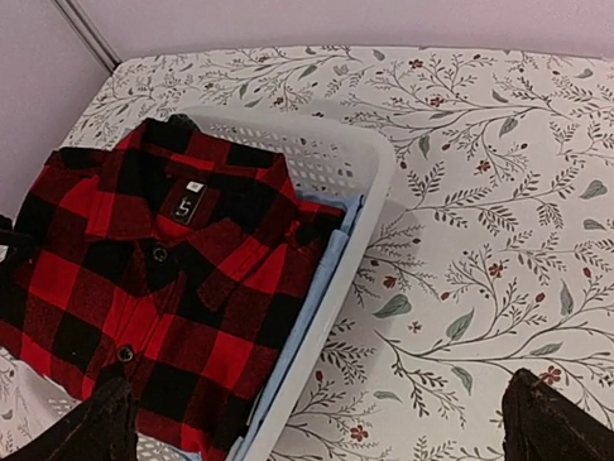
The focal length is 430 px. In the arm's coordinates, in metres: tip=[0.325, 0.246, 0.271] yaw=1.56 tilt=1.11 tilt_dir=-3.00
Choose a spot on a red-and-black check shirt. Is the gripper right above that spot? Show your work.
Red-and-black check shirt: at (183, 308)
Spot straight below the gripper: (421, 438)
Error right in the picture: about -0.150 m
Error up in the picture: about 0.093 m
Picture right, in the arm's axes = (cos(yaw), sin(yaw)) = (cos(1.56), sin(1.56)) = (0.011, 1.000)
Picture up, in the arm's axes = (-sin(yaw), cos(yaw)) = (-1.000, 0.011)
Move = error right * picture right + error up * picture up = -0.150 * (0.011, 1.000) + 0.093 * (-1.000, 0.011) = (-0.095, -0.149) m
Goal = tip + move = (0.325, 0.246) + (-0.095, -0.149) = (0.230, 0.097) m
Distance to move = sqrt((-0.095)^2 + (-0.149)^2) = 0.177 m
Lined up (within 0.02 m)? 0.177 >= 0.02, so no
